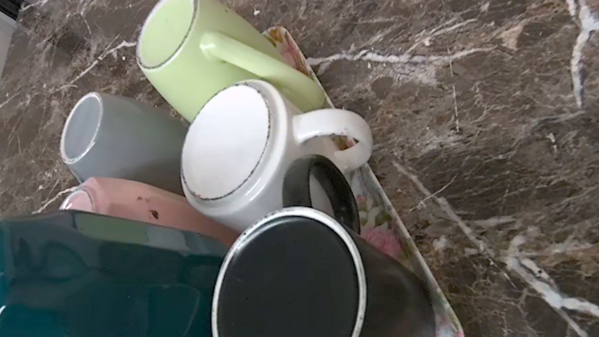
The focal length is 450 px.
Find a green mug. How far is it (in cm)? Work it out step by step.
Position in the image: (202, 50)
Opposite edges: (184, 117), (259, 32)
Size in pixels = sqrt((259 - 184)^2 + (117 - 32)^2) = 113 px
Actual size ≈ 7.4 cm
Distance = focal length * actual size / size in pixels = 450 * 7.4 / 113 = 29.5 cm
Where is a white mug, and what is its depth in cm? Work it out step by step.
Position in the image: (247, 134)
Opposite edges: (182, 186), (328, 108)
Size in pixels = sqrt((328 - 182)^2 + (186 - 108)^2) = 166 px
Actual size ≈ 9.7 cm
Distance = focal length * actual size / size in pixels = 450 * 9.7 / 166 = 26.3 cm
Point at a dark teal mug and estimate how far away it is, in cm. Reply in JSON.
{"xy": [80, 295], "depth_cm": 18.6}
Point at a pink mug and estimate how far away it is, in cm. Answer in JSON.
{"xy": [107, 196], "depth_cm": 27.0}
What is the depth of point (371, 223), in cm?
29.2
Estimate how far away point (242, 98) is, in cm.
26.5
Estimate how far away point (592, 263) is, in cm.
22.2
